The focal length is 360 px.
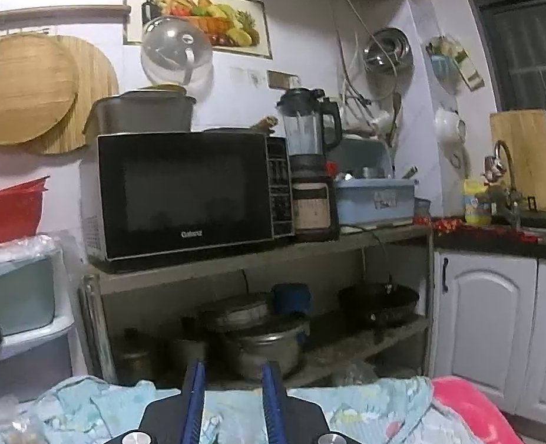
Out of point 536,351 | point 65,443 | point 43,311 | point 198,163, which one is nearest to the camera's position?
point 65,443

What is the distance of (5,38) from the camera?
2.510 ft

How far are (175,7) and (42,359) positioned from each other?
120.2cm

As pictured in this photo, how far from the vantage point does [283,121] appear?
40.17 inches

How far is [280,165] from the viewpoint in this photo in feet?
2.948

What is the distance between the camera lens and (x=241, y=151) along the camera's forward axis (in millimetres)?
816

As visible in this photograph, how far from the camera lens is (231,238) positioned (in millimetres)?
801

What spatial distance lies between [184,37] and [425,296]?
4.158 feet

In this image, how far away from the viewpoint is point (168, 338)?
37.84 inches

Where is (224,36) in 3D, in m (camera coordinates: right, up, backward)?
(-0.162, 0.707, -1.236)

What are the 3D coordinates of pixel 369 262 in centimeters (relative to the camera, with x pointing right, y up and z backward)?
(42.4, -16.8, -154.9)

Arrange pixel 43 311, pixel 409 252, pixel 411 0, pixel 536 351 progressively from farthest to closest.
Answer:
pixel 411 0 > pixel 409 252 > pixel 536 351 > pixel 43 311

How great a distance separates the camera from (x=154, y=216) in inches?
27.91

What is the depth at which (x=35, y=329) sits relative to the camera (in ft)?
1.928

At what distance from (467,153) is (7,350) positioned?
6.538 ft

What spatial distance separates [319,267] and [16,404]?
1166 mm

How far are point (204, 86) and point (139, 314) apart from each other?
31.06 inches

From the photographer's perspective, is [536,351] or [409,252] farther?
[409,252]

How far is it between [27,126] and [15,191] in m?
0.352

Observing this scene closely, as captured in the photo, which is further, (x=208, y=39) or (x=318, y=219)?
(x=208, y=39)

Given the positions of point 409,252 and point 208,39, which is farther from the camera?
point 409,252

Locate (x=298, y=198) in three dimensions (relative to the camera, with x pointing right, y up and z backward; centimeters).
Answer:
(6.9, 6.3, -96.5)

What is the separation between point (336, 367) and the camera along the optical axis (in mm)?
991
